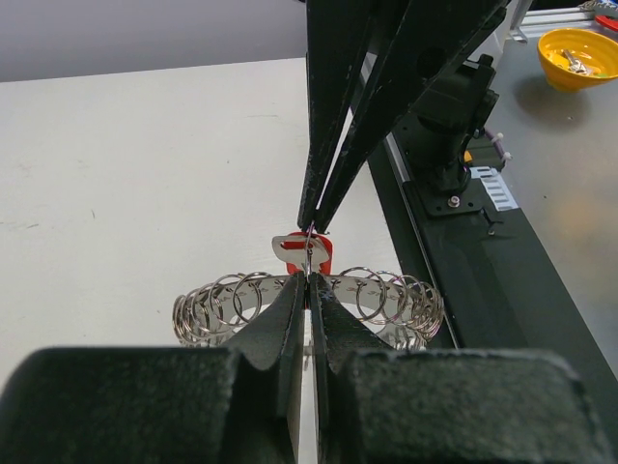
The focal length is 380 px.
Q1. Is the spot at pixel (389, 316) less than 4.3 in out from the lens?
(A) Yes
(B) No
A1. B

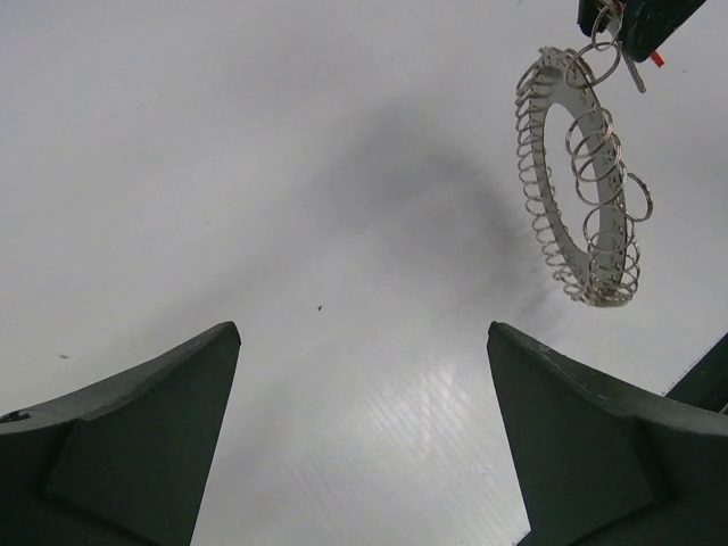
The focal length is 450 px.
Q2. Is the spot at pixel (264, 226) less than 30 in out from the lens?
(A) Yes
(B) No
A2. A

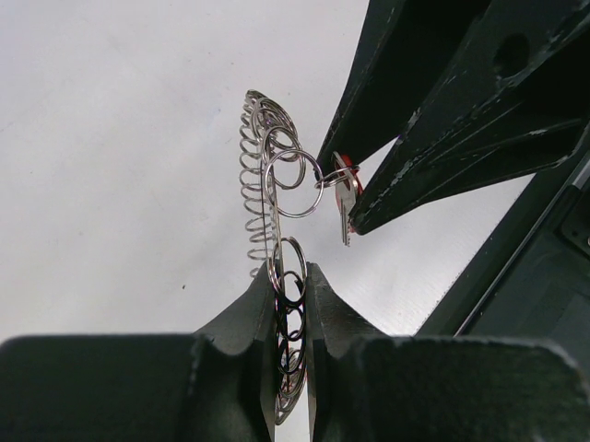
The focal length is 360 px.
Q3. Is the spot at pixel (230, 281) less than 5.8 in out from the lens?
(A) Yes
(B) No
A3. B

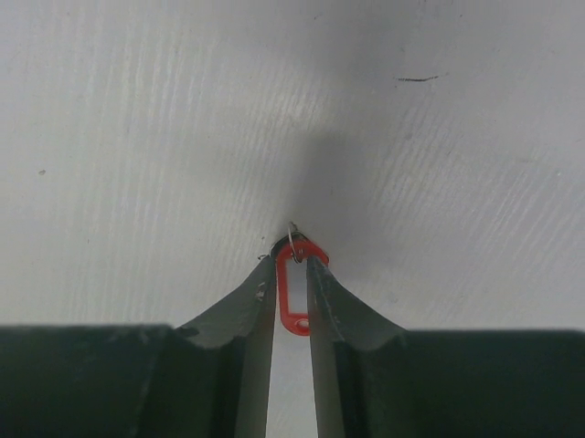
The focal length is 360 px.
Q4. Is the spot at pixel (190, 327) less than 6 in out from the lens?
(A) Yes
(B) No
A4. A

